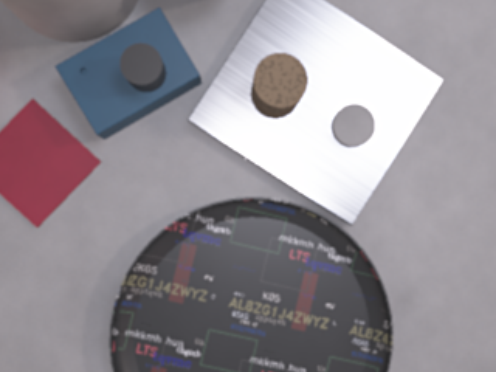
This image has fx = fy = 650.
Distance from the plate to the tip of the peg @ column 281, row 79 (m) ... 0.04
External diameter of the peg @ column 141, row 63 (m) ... 0.02
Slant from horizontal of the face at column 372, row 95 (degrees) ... 0
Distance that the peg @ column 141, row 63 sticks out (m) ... 0.02
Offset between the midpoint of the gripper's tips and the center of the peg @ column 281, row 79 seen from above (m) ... 0.13
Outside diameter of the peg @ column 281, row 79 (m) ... 0.03
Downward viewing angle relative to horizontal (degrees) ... 87
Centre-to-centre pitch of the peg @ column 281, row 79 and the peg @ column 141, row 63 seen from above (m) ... 0.08
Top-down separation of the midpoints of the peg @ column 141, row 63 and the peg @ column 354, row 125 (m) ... 0.13
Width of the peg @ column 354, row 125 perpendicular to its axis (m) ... 0.03
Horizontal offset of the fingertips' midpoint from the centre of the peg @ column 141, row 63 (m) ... 0.14
